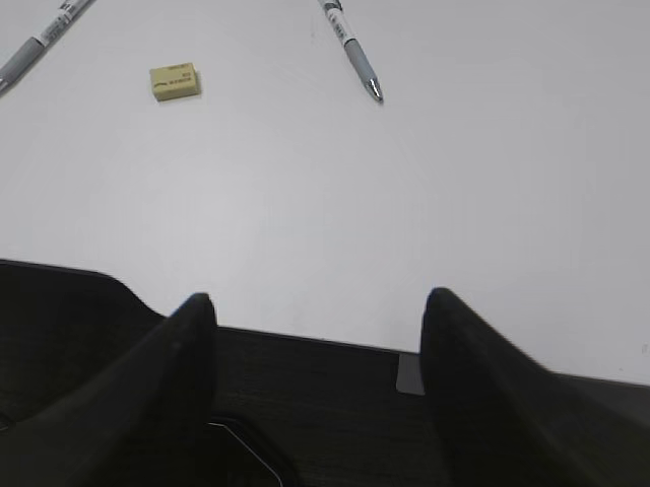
Prompt: If this photo were mirrored left to right, would the eraser end up on the left half?
Response: No

Prompt: Facing the lens head-on, would the eraser be off to your left or right?
Response: Right

